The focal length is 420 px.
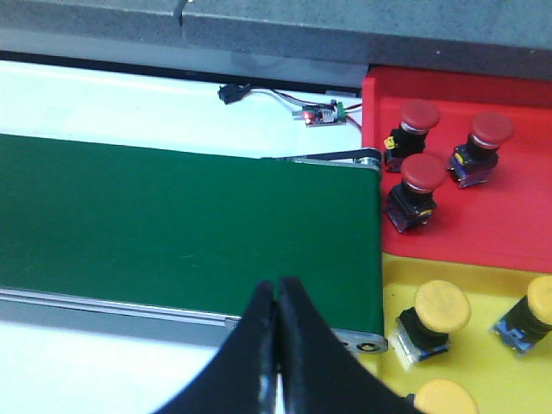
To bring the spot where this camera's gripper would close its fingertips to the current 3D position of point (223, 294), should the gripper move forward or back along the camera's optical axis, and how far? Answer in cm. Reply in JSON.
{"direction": "forward", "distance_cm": 19.1}

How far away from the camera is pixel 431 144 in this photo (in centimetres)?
47.8

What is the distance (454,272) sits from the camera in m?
0.368

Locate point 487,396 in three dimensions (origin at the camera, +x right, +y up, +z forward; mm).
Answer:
(164, -152, 327)

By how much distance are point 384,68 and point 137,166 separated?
30.1 centimetres

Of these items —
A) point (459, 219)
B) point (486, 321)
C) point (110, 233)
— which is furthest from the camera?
point (459, 219)

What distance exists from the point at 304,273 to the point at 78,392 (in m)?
0.199

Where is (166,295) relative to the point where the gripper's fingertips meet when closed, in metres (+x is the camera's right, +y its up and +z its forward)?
(-0.080, -0.039, 0.190)

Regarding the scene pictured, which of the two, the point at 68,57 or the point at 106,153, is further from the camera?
the point at 68,57

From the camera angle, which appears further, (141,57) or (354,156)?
(141,57)

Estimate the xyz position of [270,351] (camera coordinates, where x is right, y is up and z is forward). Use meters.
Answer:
(-0.001, -0.029, 0.081)

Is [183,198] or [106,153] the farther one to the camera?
[106,153]

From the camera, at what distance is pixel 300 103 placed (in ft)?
1.732

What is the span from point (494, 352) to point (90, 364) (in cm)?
32.6

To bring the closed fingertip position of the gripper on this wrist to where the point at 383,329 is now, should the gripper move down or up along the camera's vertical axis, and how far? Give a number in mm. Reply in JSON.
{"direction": "down", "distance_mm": 59}

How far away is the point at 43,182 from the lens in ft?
1.199

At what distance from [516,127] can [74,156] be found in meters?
0.470

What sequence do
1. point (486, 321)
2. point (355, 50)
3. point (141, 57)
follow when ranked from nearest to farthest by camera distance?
point (486, 321) → point (355, 50) → point (141, 57)

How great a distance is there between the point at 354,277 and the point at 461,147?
19.8 centimetres

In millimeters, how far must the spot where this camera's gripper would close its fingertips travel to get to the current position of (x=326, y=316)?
190

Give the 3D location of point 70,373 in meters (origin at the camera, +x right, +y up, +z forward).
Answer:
(-0.162, -0.141, 0.343)

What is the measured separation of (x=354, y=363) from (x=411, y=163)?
316mm

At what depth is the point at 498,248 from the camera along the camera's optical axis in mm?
400

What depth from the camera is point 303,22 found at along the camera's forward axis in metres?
0.463

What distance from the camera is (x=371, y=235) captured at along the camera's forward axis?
335 mm

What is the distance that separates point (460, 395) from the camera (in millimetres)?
257

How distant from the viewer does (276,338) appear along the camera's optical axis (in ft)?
0.295
